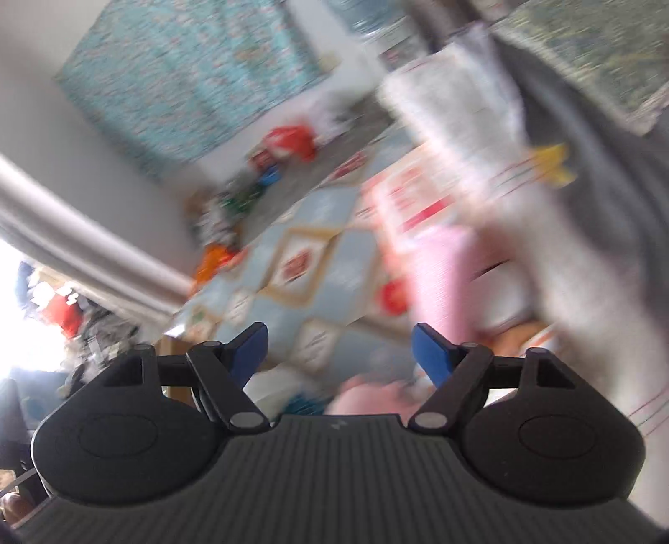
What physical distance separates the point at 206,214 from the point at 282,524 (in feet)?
6.213

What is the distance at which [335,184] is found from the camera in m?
0.501

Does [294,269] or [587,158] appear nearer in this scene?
[587,158]

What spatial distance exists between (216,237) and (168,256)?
1.157ft

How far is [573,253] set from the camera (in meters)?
0.188

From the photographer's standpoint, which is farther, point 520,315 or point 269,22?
point 269,22

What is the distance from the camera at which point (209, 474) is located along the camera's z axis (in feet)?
0.136

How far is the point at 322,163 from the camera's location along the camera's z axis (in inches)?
57.34

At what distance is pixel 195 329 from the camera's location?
577mm

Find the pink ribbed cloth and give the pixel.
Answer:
(443, 285)

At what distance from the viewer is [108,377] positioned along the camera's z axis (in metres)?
0.064

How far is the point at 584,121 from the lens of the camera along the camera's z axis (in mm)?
209

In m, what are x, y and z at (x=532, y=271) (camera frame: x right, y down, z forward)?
(0.144, 0.008, 0.201)

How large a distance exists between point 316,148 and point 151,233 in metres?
1.108

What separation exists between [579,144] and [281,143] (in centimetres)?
149.9

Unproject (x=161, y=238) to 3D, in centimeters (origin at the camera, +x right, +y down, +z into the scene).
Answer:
(-110.0, -13.9, 169.9)

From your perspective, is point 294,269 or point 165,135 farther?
point 165,135

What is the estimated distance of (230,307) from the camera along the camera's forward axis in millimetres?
529
